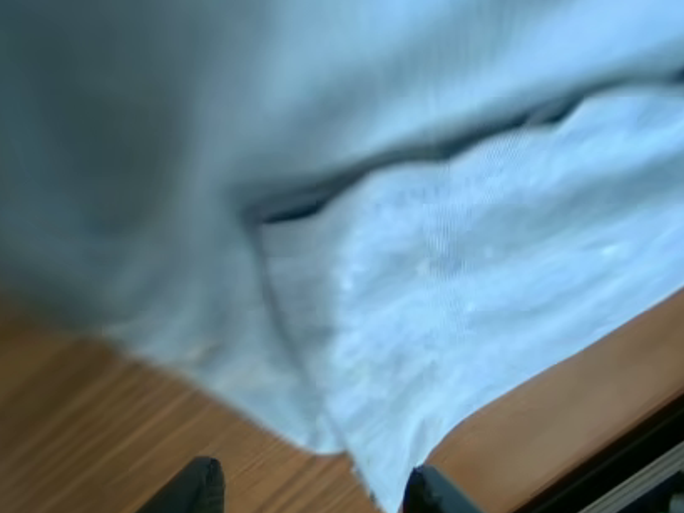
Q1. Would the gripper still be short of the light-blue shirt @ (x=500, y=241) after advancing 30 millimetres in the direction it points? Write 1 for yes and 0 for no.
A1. 1

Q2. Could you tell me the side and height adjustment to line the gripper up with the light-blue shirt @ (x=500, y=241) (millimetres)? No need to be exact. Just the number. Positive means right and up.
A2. [48, 22]

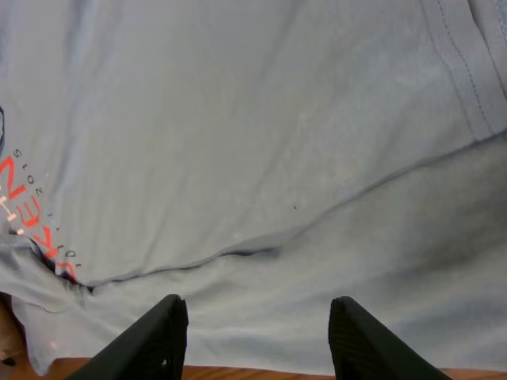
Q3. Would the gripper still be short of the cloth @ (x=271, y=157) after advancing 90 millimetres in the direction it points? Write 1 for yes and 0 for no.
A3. 1

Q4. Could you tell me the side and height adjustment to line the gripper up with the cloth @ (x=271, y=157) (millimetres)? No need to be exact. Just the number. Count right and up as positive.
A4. [8, 0]

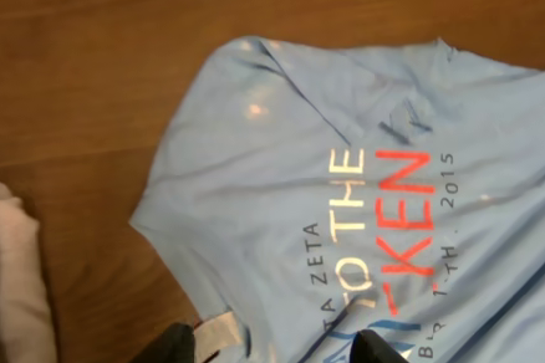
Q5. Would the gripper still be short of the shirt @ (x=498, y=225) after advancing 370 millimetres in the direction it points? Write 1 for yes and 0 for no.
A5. 0

